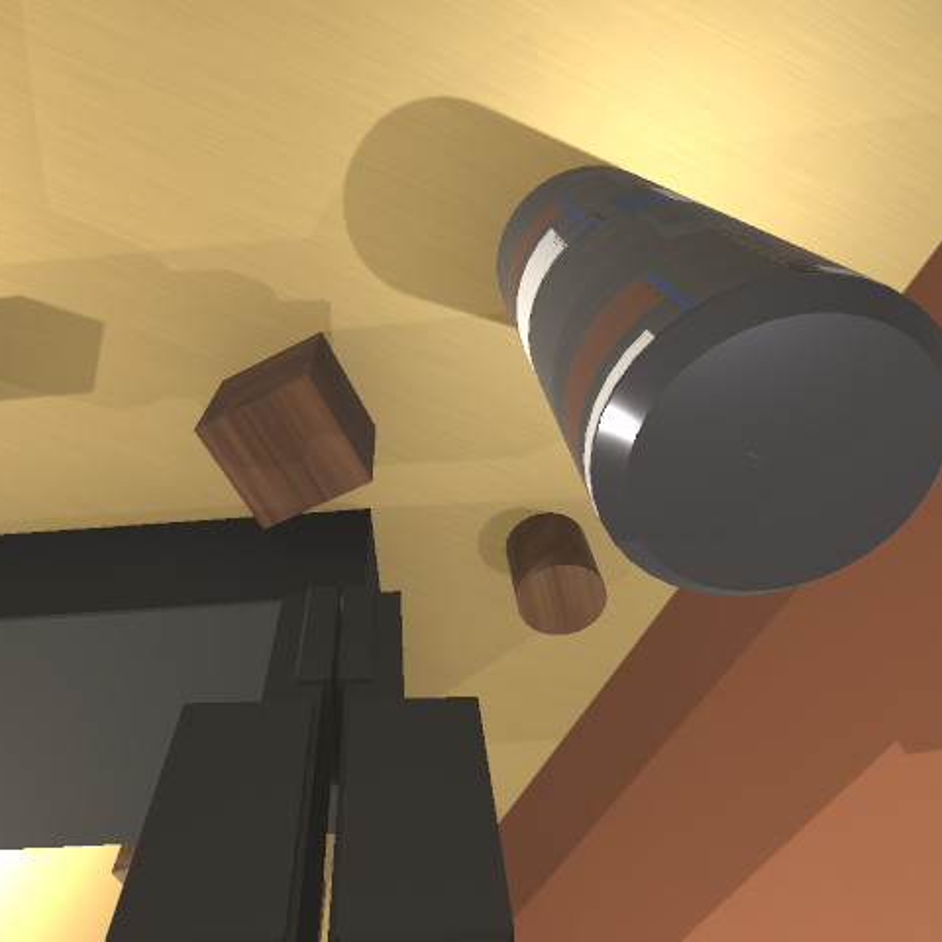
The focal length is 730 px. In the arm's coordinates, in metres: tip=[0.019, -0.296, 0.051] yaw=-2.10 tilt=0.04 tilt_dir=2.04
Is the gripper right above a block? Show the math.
Block: at (291, 432)
Where the gripper would land: (369, 399)
Offset right in the image ≈ -0.021 m
Offset up in the image ≈ 0.006 m (measured in the arm's xy plane; from this camera angle, the point appears below the landing spot)
Image right, in the arm's axes = (cos(yaw), sin(yaw)) = (cos(-2.10), sin(-2.10)) = (-0.505, -0.863)
Image up, in the arm's axes = (-sin(yaw), cos(yaw)) = (0.863, -0.505)
Move = offset right × image right + offset up × image up = -0.021 × (-0.505, -0.863) + 0.006 × (0.863, -0.505) = (0.016, 0.015) m
New position = tip + move = (0.019, -0.296) + (0.016, 0.015) = (0.035, -0.281) m
Distance to move = √(0.016² + 0.015²) = 0.022 m
Lined up (within 0.02 m)? 0.022 ≥ 0.02, so no
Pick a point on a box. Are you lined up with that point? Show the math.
Box: at (18, 676)
Where the gripper would land: (369, 399)
Offset right in the image ≈ -0.115 m
Offset up in the image ≈ -0.073 m
Image right, in the arm's axes = (cos(yaw), sin(yaw)) = (cos(-2.10), sin(-2.10)) = (-0.505, -0.863)
Image up, in the arm's axes = (-sin(yaw), cos(yaw)) = (0.863, -0.505)
Move = offset right × image right + offset up × image up = -0.115 × (-0.505, -0.863) + (-0.073) × (0.863, -0.505) = (-0.005, 0.136) m
New position = tip + move = (0.019, -0.296) + (-0.005, 0.136) = (0.014, -0.160) m
Distance to move = √((-0.005)² + 0.136²) = 0.136 m
Lined up (within 0.02 m)? 0.136 ≥ 0.02, so no
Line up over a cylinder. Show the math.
Cylinder: at (554, 574)
Where the gripper would land: (369, 399)
Offset right in the image ≈ 0.060 m
Offset up in the image ≈ -0.049 m
Image right, in the arm's axes = (cos(yaw), sin(yaw)) = (cos(-2.10), sin(-2.10)) = (-0.505, -0.863)
Image up, in the arm's axes = (-sin(yaw), cos(yaw)) = (0.863, -0.505)
Move = offset right × image right + offset up × image up = 0.060 × (-0.505, -0.863) + (-0.049) × (0.863, -0.505) = (-0.073, -0.027) m
New position = tip + move = (0.019, -0.296) + (-0.073, -0.027) = (-0.054, -0.323) m
Distance to move = √((-0.073)² + (-0.027)²) = 0.078 m
Lined up already (within 0.02 m)? 0.078 ≥ 0.02, so no
